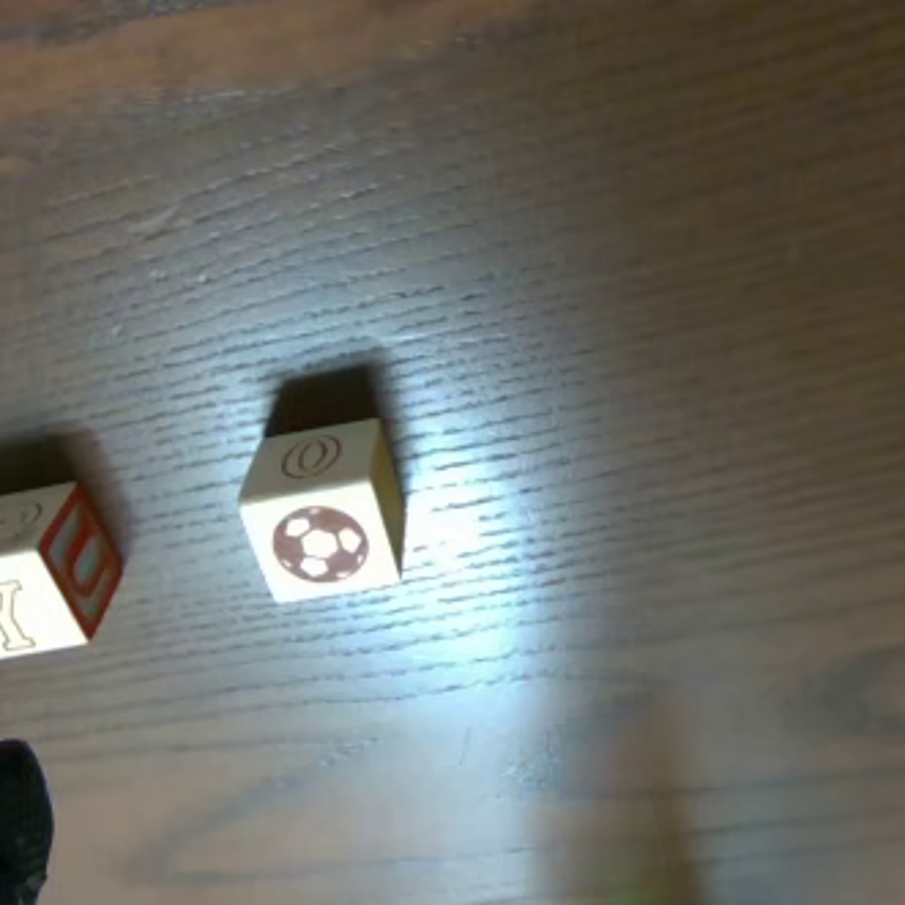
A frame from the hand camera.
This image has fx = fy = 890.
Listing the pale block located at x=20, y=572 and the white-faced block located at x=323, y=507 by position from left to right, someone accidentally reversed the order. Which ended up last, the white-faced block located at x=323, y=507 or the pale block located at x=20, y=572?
the pale block
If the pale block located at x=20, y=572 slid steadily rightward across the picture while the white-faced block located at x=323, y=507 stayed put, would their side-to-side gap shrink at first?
yes
